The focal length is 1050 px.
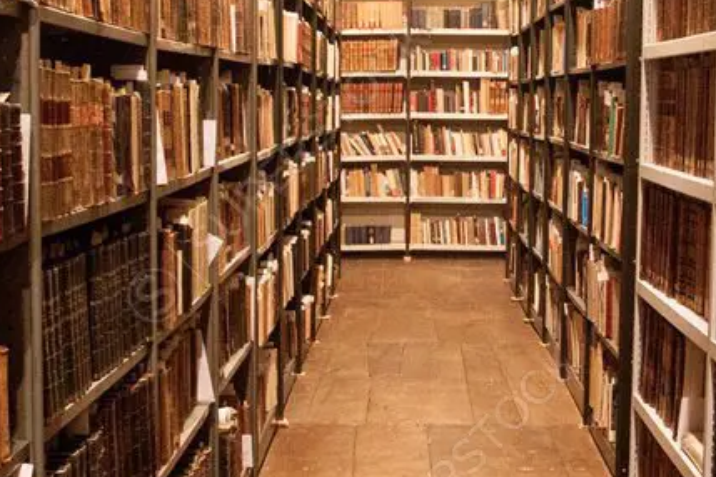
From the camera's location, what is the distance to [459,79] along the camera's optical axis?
898 cm

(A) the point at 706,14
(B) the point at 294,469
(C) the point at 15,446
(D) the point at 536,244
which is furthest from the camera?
(D) the point at 536,244

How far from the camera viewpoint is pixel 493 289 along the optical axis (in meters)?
7.73

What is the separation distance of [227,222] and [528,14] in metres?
4.07

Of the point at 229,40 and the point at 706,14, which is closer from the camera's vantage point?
the point at 706,14

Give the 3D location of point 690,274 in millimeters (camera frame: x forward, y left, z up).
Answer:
(2748, -885, -95)

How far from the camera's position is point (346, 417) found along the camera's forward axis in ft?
15.8

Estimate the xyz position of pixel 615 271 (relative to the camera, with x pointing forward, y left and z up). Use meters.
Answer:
(4.08, -1.01, -0.13)

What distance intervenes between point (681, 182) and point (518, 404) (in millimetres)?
2436

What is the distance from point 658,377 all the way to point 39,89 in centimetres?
206

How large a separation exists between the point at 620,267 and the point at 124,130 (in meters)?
2.21

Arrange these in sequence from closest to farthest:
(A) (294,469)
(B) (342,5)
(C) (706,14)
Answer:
(C) (706,14)
(A) (294,469)
(B) (342,5)

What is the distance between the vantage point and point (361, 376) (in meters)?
5.47

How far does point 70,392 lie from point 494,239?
23.2 feet

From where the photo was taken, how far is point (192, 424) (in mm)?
3050

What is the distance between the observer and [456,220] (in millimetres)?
8946

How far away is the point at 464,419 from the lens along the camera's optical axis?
4.76 m

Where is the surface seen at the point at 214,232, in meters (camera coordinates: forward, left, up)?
(3.26, 0.44, 0.02)

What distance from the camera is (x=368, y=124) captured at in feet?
29.9

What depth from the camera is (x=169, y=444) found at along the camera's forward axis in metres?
2.78

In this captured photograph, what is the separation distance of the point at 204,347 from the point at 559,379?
2.69 m

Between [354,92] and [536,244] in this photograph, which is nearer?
[536,244]
